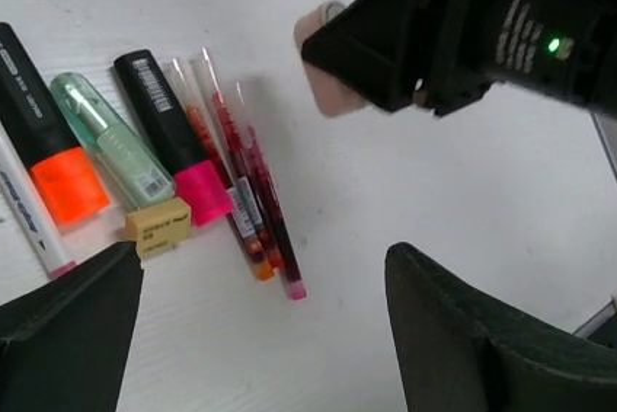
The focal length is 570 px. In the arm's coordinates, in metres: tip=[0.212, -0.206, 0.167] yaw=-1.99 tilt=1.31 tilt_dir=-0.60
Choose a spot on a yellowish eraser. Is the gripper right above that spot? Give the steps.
Yellowish eraser: at (160, 226)
Going straight down, the gripper lands at: (84, 325)
Gap right in the picture ≈ 0.027 m
Gap up in the picture ≈ 0.049 m
Picture right, in the arm's axes = (cos(yaw), sin(yaw)) = (cos(-1.99), sin(-1.99)) = (-0.407, -0.913)
Picture up, in the arm's axes = (-sin(yaw), cos(yaw)) = (0.913, -0.407)
Move = gap right * picture right + gap up * picture up = 0.027 * (-0.407, -0.913) + 0.049 * (0.913, -0.407) = (0.034, -0.045) m
New position = tip + move = (0.212, -0.206) + (0.034, -0.045) = (0.246, -0.251) m
Distance to move = sqrt(0.034^2 + (-0.045)^2) = 0.056 m
Lined up (within 0.02 m)? 0.056 >= 0.02, so no
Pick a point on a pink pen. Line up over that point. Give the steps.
Pink pen: at (236, 104)
Going straight down, the gripper lands at: (84, 325)
Gap right in the picture ≈ 0.078 m
Gap up in the picture ≈ 0.143 m
Picture right, in the arm's axes = (cos(yaw), sin(yaw)) = (cos(-1.99), sin(-1.99)) = (-0.407, -0.913)
Picture up, in the arm's axes = (-sin(yaw), cos(yaw)) = (0.913, -0.407)
Move = gap right * picture right + gap up * picture up = 0.078 * (-0.407, -0.913) + 0.143 * (0.913, -0.407) = (0.099, -0.129) m
New position = tip + move = (0.212, -0.206) + (0.099, -0.129) = (0.311, -0.335) m
Distance to move = sqrt(0.099^2 + (-0.129)^2) = 0.163 m
Lined up already (within 0.02 m)? 0.163 >= 0.02, so no
